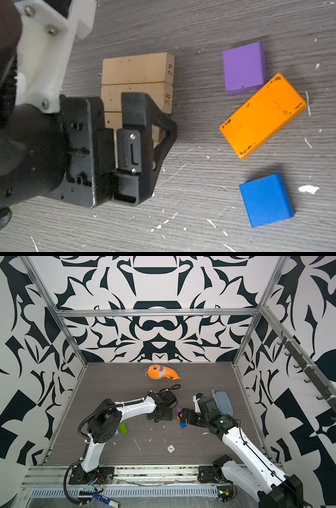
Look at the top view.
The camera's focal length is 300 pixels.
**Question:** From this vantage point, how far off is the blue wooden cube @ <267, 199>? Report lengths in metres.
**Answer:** Estimated at 0.206 metres.

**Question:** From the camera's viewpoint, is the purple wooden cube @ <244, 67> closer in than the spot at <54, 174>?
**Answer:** No

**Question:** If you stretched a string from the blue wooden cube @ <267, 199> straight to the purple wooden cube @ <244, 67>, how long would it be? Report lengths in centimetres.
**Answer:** Somewhere around 9.2 centimetres.

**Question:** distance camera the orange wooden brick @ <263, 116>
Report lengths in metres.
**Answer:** The orange wooden brick @ <263, 116> sits about 0.213 metres away.

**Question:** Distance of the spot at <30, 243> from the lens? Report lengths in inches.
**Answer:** About 14.2 inches from the camera.

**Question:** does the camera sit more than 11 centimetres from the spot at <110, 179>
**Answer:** Yes

